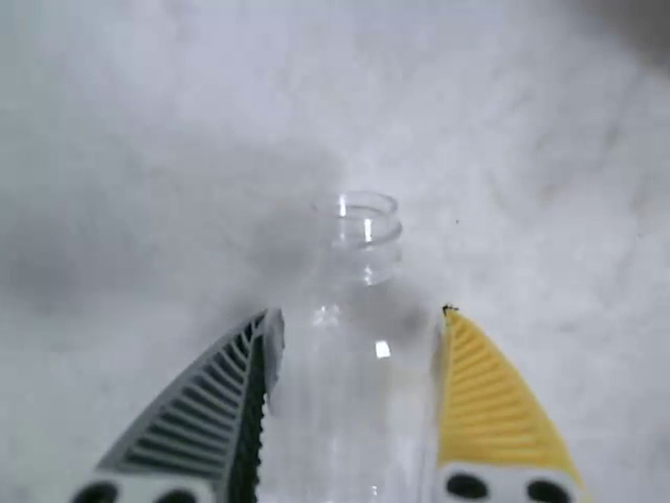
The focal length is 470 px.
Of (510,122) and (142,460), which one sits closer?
(142,460)

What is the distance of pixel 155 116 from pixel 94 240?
38 millimetres

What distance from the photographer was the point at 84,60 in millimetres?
110

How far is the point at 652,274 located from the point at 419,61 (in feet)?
0.289

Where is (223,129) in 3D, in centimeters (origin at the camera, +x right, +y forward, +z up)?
(-2.8, 11.5, 3.0)

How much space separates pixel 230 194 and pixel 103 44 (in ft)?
0.144

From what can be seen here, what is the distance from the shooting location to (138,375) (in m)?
0.142

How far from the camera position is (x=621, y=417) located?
14.8cm

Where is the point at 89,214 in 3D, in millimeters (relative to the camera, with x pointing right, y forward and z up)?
(-64, 123, 10)

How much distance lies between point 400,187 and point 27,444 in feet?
0.470

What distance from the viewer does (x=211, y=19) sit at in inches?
4.19

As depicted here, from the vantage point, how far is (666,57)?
110 millimetres

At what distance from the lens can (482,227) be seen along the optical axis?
125mm

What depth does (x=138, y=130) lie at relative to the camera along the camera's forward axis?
0.115 meters

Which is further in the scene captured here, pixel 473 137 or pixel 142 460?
pixel 473 137

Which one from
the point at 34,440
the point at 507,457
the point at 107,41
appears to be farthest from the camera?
the point at 34,440

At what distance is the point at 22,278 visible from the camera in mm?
130

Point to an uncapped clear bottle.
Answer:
[366,224]
